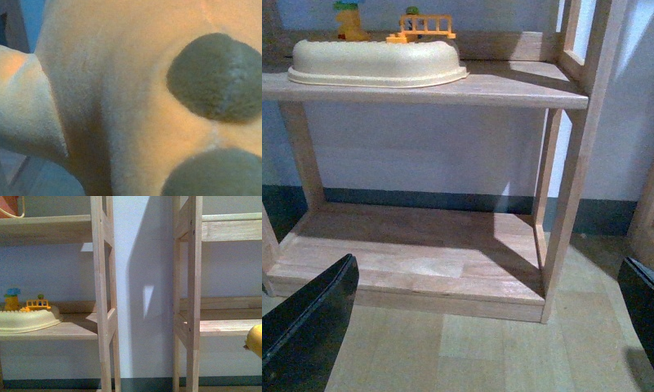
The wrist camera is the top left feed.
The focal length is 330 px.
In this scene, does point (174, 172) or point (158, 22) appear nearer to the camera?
point (174, 172)

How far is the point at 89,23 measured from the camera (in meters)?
0.102

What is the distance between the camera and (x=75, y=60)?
0.103 meters

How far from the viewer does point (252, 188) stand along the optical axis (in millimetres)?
53

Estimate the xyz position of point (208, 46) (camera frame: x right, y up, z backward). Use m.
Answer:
(0.014, 0.010, -0.062)

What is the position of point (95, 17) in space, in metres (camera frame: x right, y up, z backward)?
(-0.011, 0.024, -0.100)

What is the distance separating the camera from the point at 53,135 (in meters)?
0.112

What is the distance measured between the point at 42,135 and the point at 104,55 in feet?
0.129

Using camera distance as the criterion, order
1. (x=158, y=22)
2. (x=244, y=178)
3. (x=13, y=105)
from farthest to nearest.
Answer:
(x=13, y=105) > (x=158, y=22) > (x=244, y=178)

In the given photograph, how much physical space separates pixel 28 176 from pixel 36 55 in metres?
0.772

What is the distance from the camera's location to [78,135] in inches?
4.20

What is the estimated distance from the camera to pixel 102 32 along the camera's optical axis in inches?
3.79

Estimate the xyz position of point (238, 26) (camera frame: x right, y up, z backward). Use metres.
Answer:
(0.026, 0.017, -0.081)

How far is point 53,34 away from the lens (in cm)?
11.6

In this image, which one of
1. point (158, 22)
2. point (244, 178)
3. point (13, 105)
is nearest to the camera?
point (244, 178)

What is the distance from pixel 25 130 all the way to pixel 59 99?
16mm

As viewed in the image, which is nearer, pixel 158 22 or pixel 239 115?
pixel 239 115

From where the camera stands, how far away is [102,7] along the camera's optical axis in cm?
10.0

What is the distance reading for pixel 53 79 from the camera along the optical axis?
0.372ft

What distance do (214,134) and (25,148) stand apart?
8.1 cm

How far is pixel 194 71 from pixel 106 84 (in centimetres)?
3.0

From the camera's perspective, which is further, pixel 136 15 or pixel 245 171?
pixel 136 15

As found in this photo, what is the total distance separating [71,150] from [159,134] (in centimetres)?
5.9
